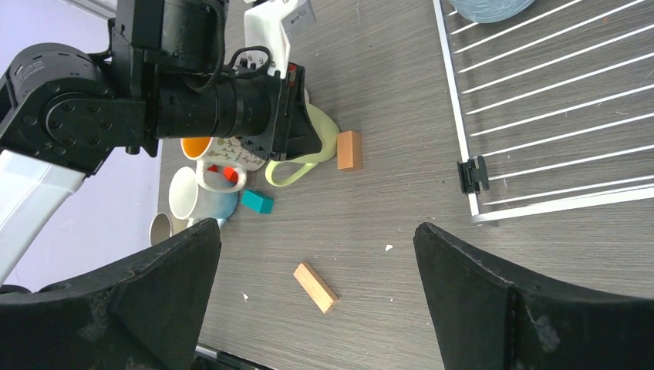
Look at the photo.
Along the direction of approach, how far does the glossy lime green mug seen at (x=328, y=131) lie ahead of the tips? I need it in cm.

approx. 25.9 cm

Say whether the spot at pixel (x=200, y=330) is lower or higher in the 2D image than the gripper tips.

lower

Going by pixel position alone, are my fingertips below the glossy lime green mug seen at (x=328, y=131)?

yes

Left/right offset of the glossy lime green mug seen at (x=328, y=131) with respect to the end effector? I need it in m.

0.011 m right

